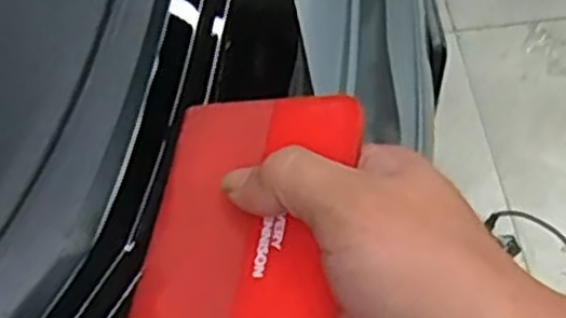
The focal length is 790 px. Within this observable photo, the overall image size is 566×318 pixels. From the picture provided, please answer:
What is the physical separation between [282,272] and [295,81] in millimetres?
126

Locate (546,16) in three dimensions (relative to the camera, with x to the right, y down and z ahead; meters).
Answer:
(0.550, -0.299, 1.627)

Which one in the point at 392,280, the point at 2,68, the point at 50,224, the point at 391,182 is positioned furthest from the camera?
the point at 2,68

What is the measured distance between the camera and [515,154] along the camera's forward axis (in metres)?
1.483

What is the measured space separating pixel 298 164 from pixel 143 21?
12.3 cm

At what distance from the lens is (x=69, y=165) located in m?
0.303

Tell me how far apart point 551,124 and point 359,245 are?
1.379 meters

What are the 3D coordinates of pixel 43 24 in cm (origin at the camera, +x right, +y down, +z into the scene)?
(-10.0, -5.7, 34.0)

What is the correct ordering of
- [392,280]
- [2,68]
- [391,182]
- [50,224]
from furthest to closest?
1. [2,68]
2. [50,224]
3. [391,182]
4. [392,280]

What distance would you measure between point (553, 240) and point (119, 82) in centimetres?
123.3

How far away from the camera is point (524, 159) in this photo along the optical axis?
148.0 cm

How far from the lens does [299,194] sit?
255 mm

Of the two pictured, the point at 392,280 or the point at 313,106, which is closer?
the point at 392,280

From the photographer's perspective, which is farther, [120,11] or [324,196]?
[120,11]

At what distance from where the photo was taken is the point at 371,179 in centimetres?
25.2

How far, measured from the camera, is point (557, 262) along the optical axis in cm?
139.4

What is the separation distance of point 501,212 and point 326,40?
1079mm

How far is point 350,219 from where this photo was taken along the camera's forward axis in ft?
0.782

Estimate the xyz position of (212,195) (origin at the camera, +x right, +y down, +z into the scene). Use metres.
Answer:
(-0.026, 0.014, 0.296)

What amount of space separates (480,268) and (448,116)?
4.239ft

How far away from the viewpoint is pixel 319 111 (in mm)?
299

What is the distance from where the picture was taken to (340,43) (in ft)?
1.446

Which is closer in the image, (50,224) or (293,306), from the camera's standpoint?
(293,306)
